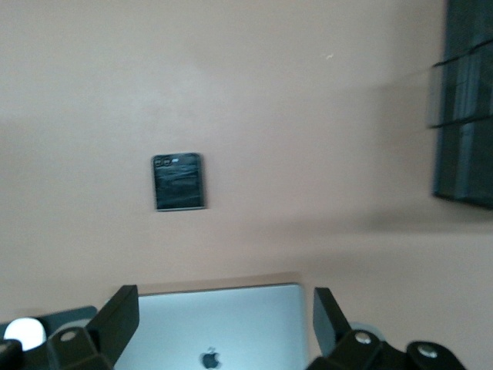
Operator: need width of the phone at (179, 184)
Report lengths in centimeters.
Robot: 7.2 centimeters.
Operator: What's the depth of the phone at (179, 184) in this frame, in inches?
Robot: 17.5 inches.
